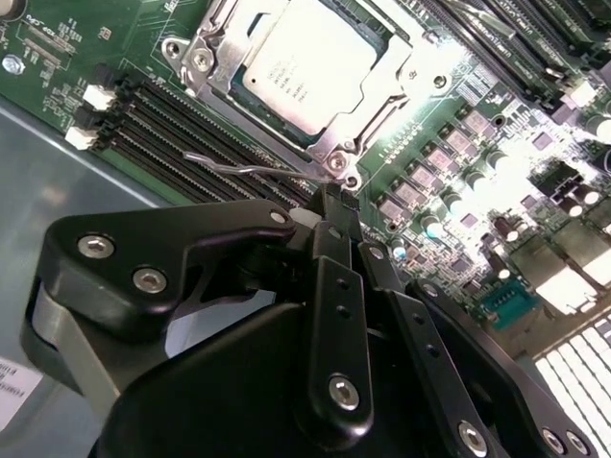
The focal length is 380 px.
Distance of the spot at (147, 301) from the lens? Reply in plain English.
From the lens, the spot at (147, 301) is about 6.8 centimeters away.
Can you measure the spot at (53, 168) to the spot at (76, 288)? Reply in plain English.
The 3D distance between the spot at (53, 168) and the spot at (76, 288) comes to 13.1 centimeters.
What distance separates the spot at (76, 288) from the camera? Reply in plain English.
Relative to the camera, the spot at (76, 288) sits at a depth of 6.8 centimeters.
